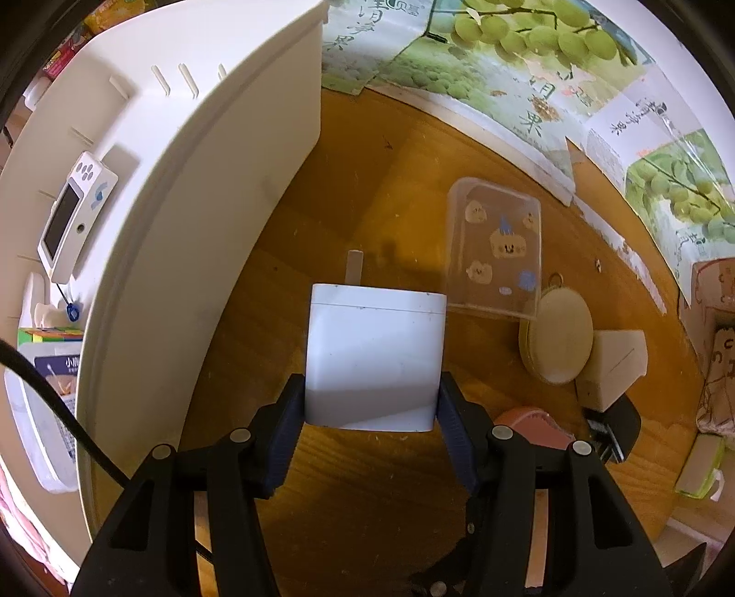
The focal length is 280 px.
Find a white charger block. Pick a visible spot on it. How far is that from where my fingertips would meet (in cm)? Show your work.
Where the fingertips would meet: pixel (368, 380), depth ≈ 13.1 cm
White charger block: pixel (376, 343), depth ≈ 10.1 cm
Forward = object depth − fingertip depth = 10.1 − 13.1 = -3.0 cm
Right of the fingertips ≈ 0.3 cm
Down from the fingertips ≈ -2.2 cm
Straight-line distance = √(forward² + right² + down²) = √((-3.0)² + 0.3² + (-2.2)²) = 3.7 cm
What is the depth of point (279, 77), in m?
0.064
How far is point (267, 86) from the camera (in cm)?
6.2
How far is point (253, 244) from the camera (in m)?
0.126
